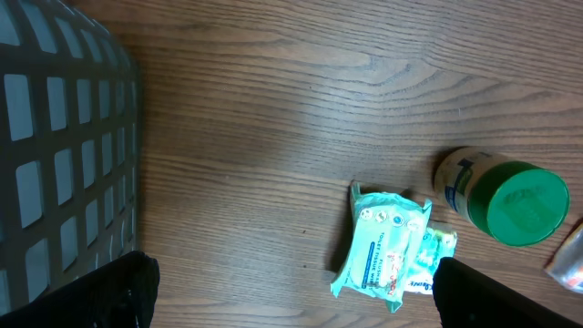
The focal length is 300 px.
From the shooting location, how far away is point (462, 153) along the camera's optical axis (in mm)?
284

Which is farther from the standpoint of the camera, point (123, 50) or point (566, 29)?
point (566, 29)

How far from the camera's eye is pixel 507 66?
0.280m

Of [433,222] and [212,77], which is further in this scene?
[433,222]

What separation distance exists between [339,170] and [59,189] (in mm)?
225

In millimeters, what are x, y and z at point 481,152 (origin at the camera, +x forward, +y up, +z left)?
(272, 11, -175)

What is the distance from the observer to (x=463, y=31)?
0.270 m

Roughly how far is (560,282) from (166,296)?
0.455 m

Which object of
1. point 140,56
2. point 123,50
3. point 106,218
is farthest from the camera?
point 140,56

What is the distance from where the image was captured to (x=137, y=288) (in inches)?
3.44

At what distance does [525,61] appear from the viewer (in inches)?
11.02

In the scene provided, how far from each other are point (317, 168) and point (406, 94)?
0.111 meters

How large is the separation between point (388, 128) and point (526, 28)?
15.5 cm

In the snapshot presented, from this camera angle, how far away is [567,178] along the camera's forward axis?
1.030ft

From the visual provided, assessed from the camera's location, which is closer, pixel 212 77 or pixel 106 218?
pixel 106 218

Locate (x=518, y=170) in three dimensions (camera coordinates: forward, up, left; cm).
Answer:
(22.1, -0.4, -17.1)

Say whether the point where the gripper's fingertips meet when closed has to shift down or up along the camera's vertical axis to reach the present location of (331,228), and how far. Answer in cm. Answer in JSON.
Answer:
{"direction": "down", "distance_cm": 3.4}

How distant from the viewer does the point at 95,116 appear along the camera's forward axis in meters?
0.168

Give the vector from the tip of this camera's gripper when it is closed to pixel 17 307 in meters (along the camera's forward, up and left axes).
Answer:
(0.018, -0.021, 0.105)

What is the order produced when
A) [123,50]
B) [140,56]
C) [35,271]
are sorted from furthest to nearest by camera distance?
[140,56] > [123,50] > [35,271]

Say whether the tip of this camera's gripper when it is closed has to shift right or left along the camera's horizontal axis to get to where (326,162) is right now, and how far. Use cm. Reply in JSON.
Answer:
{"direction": "right", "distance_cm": 3.5}

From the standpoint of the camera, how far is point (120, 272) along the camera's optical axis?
80mm

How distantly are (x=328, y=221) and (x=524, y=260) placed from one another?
237 millimetres

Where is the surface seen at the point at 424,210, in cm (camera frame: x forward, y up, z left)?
(27.6, -4.2, -12.4)

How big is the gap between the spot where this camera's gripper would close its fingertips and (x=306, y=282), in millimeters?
257

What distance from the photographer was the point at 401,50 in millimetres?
272

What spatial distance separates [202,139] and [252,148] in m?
0.048
